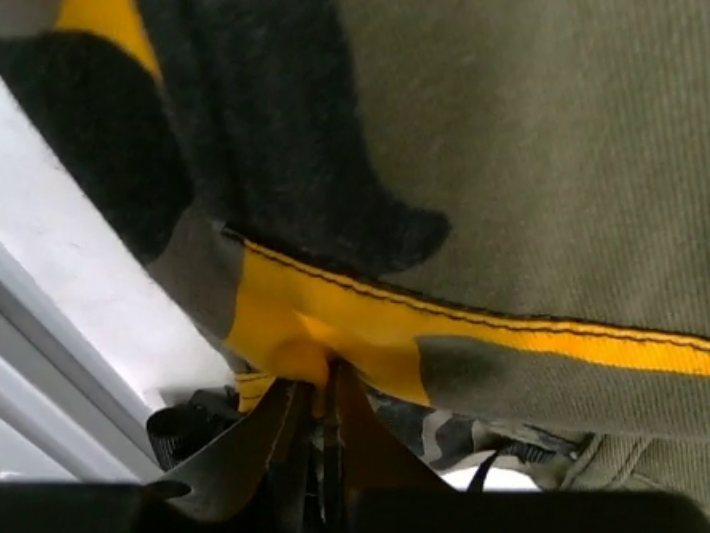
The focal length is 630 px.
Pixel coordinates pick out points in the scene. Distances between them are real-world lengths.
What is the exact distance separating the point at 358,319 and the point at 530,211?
37mm

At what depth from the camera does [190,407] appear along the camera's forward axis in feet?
0.539

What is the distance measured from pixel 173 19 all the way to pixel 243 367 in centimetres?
7.9

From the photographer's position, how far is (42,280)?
131 millimetres

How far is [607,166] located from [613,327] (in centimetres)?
3.2

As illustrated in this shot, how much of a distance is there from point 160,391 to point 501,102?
11.7cm

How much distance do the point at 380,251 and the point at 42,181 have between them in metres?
0.062

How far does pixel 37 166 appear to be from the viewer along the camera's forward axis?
11.0 cm

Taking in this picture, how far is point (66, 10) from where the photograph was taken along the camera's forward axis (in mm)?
87

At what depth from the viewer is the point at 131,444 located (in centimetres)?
18.5

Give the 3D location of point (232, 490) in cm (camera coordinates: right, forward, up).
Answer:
(-1.5, 7.3, -2.7)

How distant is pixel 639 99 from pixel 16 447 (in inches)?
7.33

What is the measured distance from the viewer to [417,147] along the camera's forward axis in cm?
9.7

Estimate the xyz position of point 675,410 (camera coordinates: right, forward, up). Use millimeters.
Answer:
(59, 113, -27)

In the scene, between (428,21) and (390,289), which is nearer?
(428,21)

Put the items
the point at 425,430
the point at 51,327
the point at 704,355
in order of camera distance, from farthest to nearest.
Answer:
1. the point at 425,430
2. the point at 51,327
3. the point at 704,355

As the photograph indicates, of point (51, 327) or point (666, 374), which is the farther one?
point (51, 327)

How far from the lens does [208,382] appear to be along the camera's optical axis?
0.529 feet

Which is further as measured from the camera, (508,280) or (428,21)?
(508,280)

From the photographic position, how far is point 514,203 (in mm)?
101

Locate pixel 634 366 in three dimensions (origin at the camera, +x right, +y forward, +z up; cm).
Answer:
(5.1, 11.3, -1.8)

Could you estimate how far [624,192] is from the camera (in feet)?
0.311

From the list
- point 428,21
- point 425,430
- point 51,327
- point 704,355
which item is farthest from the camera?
point 425,430
